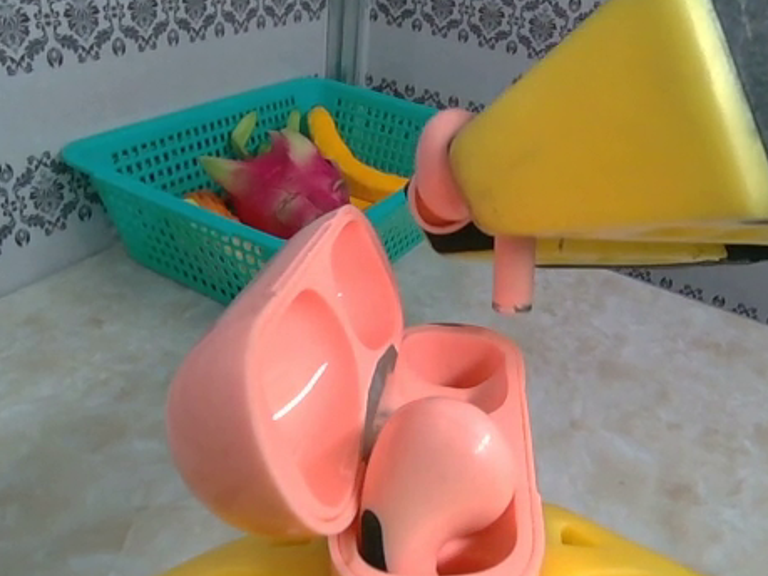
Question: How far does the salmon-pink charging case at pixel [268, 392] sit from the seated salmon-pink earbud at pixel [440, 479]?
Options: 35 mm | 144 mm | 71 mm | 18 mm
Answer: 18 mm

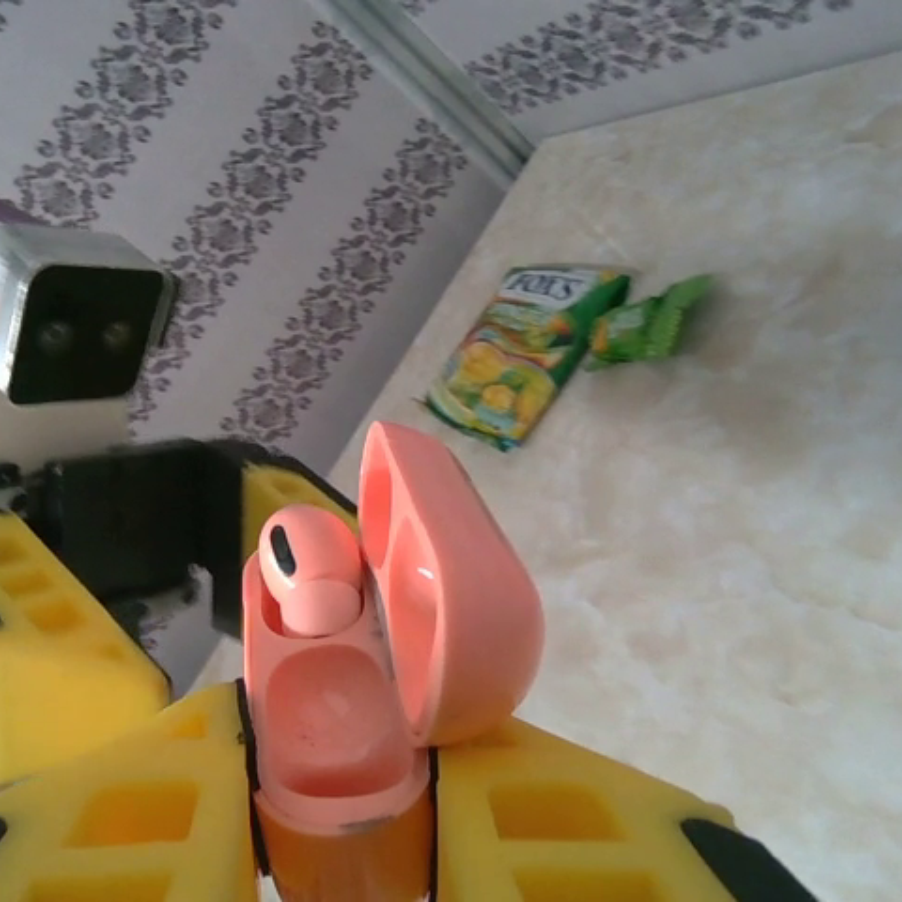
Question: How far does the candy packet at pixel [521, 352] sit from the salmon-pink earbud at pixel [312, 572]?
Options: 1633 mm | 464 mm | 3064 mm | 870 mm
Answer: 464 mm

